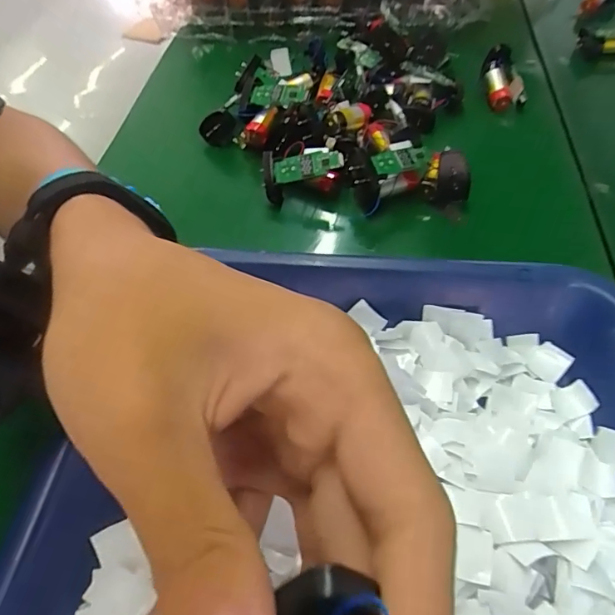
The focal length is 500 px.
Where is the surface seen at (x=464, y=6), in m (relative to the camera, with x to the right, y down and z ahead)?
(0.139, -0.268, 0.430)

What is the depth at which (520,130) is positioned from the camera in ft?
1.23

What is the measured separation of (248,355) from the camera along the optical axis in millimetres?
113

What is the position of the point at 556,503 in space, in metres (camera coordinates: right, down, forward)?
(0.094, 0.074, 0.188)

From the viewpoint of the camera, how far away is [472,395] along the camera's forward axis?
0.762 feet

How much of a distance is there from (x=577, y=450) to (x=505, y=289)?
8.0cm

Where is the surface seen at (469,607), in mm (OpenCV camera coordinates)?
(57, 104, 176)

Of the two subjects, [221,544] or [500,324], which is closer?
[221,544]

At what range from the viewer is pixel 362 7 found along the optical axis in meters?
0.43

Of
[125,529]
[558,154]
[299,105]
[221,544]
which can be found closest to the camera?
[221,544]

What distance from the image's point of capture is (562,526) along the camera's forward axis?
18.4 cm

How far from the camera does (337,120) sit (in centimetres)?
31.9

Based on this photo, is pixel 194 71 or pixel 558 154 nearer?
pixel 558 154

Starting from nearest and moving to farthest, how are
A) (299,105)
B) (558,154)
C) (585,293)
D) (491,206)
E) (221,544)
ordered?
(221,544)
(585,293)
(299,105)
(558,154)
(491,206)

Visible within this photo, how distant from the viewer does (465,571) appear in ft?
0.59

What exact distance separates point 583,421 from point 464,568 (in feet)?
0.30

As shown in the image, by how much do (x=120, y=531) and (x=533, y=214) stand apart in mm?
423

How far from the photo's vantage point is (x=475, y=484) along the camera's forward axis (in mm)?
199

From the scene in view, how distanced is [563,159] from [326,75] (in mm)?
202

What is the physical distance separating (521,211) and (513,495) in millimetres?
334

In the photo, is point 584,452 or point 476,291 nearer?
point 584,452

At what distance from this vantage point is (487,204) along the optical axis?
1.525 ft

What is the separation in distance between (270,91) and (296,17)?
0.15 metres
